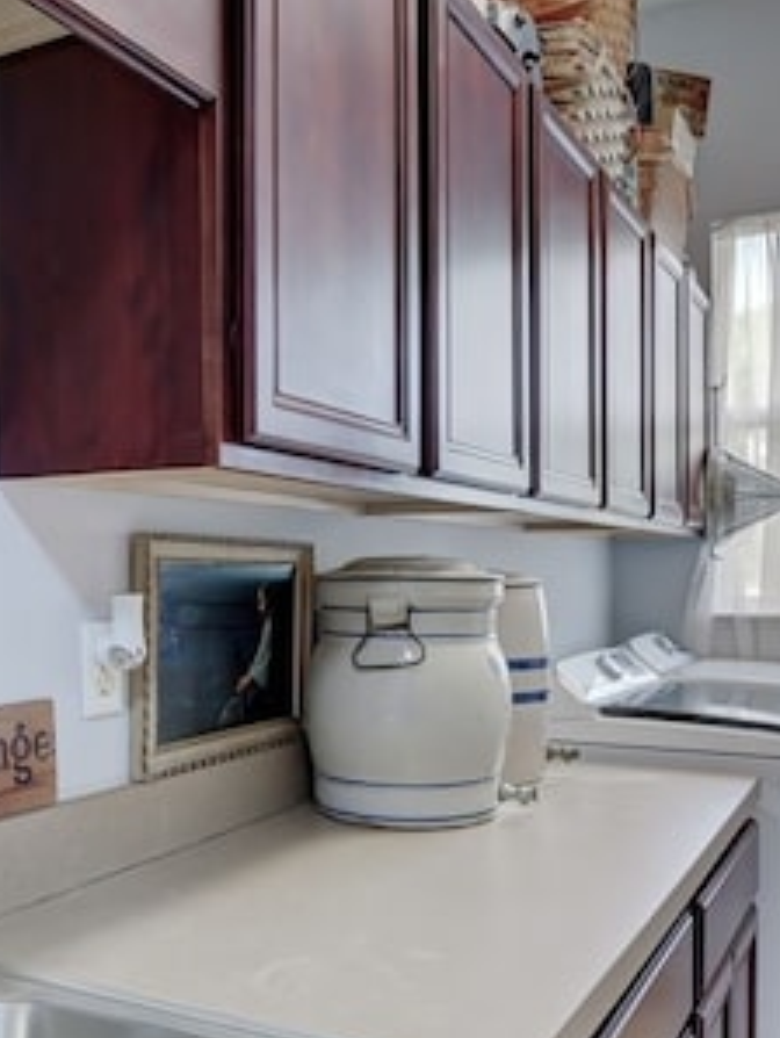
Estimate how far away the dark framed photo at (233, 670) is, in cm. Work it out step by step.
Opposite edges: (186, 534), (186, 770)
True span ≈ 33.3 cm
Span in pixels = 770 − 534 = 236 px
Focal length ≈ 1100 px
Distance = focal length × true span / span in pixels = 1100 × 33.3 / 236 = 155.2 cm
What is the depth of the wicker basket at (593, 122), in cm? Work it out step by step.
Opposite edges: (592, 32), (619, 194)
True span ≈ 29.9 cm
Span in pixels = √((619 − 592)² + (194 − 32)²) = 164 px
Distance = focal length × true span / span in pixels = 1100 × 29.9 / 164 = 200.5 cm
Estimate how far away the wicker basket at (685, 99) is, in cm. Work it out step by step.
Opposite edges: (697, 72), (697, 138)
True span ≈ 16.5 cm
Span in pixels = 138 − 72 = 66 px
Distance = focal length × true span / span in pixels = 1100 × 16.5 / 66 = 275.0 cm
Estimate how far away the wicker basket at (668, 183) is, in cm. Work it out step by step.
Opposite edges: (657, 126), (661, 242)
True span ≈ 26.0 cm
Span in pixels = √((661 − 657)² + (242 − 126)²) = 116 px
Distance = focal length × true span / span in pixels = 1100 × 26.0 / 116 = 246.6 cm
